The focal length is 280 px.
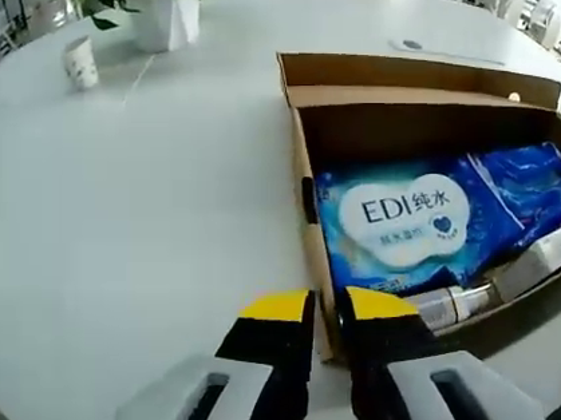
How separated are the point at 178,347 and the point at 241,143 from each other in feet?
0.679

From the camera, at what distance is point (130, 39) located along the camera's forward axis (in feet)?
1.651

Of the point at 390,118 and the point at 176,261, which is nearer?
the point at 390,118

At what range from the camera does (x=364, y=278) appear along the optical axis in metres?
0.165

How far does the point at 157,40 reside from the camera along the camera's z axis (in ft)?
1.371

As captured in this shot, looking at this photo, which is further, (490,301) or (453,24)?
(453,24)

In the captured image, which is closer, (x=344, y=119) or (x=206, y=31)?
(x=344, y=119)

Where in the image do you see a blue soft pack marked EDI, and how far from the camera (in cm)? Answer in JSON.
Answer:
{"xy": [407, 221], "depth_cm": 19.3}

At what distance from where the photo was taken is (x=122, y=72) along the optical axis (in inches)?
16.11

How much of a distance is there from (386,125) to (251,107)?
0.187m

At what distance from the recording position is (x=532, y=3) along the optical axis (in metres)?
2.039

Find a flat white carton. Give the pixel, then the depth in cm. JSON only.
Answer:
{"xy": [548, 254], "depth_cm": 12.8}

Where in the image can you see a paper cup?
[81, 60]

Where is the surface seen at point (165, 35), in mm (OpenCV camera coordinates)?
(-224, -298, 410)

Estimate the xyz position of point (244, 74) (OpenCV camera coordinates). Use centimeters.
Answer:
(-5.8, -19.2, 37.3)

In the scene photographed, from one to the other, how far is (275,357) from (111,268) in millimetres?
211

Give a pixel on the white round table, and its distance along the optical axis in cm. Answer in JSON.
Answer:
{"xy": [93, 194], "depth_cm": 26.3}

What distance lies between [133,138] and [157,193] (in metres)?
0.103

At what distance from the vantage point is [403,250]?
0.596 feet

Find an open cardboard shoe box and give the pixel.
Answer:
[427,100]

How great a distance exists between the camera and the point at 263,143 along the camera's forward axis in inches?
11.43

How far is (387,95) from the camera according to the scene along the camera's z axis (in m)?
0.267
